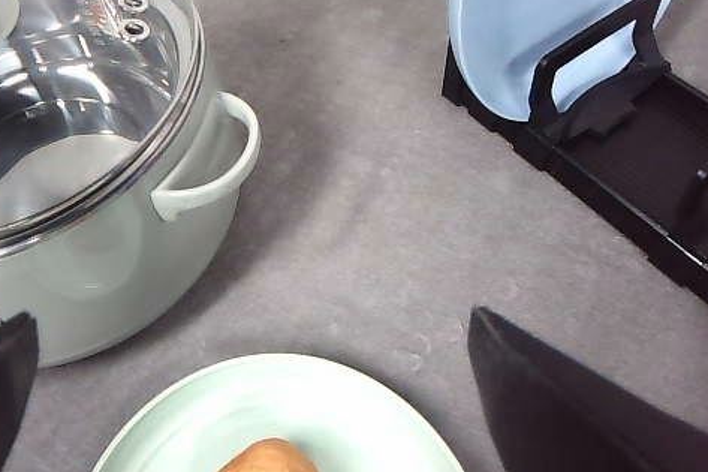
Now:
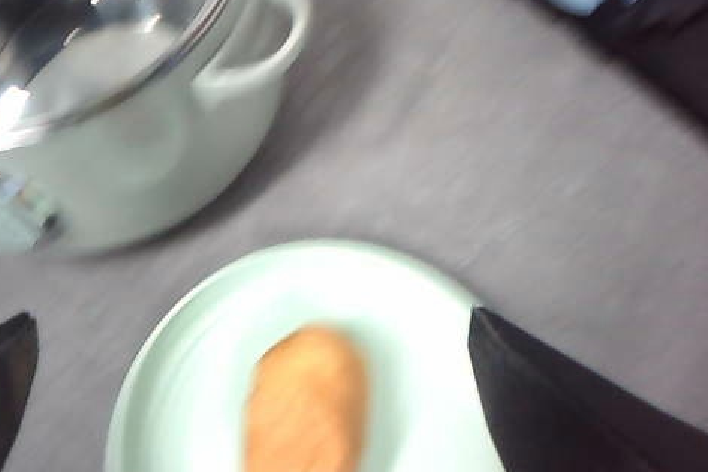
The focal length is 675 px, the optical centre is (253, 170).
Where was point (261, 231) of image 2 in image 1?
[217, 336]
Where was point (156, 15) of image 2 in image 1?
[120, 122]
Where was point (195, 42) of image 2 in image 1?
[151, 157]
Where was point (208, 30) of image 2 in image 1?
[164, 145]
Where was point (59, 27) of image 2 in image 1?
[22, 135]
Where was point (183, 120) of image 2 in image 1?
[139, 231]
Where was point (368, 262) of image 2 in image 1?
[324, 368]
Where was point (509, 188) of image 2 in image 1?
[458, 290]
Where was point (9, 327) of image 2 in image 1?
on the gripper
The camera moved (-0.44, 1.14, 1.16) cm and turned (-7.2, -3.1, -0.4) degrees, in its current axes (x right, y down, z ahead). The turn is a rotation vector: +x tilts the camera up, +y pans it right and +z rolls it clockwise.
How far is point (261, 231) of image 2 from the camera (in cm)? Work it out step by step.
Same point in image 1: (217, 336)
Lens distortion: small
Without the rotation = (217, 336) rotated by (7.2, 3.1, 0.4) degrees = (253, 248)
Shift in y = 248 − 231 = 17 px
Pixels from centre = 248 − 170 = 78 px
Depth = (focal length × move down − pixels from centre × move ahead) / shift = (675 × 1.14 − 78 × 1.16) / 17 = (769.5 − 90.48) / 17 = 679.02 / 17 = 39.9 cm
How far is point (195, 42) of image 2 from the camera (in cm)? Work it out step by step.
Same point in image 1: (151, 157)
Lens distortion: small
Without the rotation = (151, 157) rotated by (7.2, 3.1, 0.4) degrees = (188, 71)
Shift in y = 71 − 42 = 29 px
Pixels from centre = 71 − 170 = -99 px
Depth = (focal length × move down − pixels from centre × move ahead) / shift = (675 × 1.14 − (-99) × 1.16) / 29 = (769.5 − (-114.84)) / 29 = 884.34 / 29 = 30.5 cm
